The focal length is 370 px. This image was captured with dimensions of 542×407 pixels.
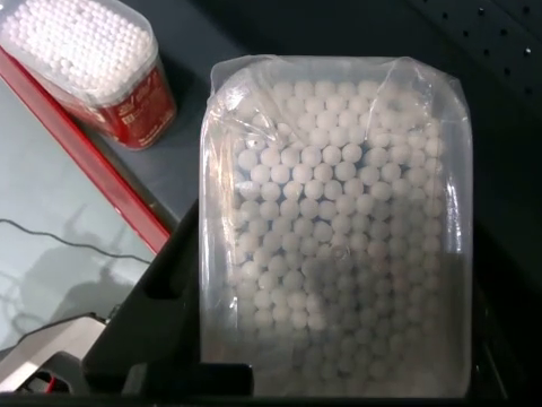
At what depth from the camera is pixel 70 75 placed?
22.0cm

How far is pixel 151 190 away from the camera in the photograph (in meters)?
0.29

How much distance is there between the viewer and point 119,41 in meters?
0.23

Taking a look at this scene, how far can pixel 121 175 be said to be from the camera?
0.28m

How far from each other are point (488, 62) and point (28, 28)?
0.33 m

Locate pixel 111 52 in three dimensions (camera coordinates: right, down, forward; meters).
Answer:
(-0.094, -0.089, 0.225)

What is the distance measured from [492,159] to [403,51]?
0.12 meters

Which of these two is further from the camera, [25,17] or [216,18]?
[216,18]

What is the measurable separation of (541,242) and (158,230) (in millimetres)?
290

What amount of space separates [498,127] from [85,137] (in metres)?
0.33

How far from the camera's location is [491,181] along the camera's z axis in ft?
0.93

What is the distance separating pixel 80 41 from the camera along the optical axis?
22.5 cm

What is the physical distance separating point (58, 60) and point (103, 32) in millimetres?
31

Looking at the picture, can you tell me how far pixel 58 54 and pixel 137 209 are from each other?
108 millimetres

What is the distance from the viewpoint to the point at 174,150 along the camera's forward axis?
0.29m

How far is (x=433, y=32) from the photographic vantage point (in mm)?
312

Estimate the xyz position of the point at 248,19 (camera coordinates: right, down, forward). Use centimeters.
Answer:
(-2.0, -16.6, 33.7)

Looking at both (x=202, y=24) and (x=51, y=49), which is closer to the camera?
(x=51, y=49)

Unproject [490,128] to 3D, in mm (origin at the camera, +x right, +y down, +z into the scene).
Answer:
(179, -61, 290)

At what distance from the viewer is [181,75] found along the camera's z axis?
318mm
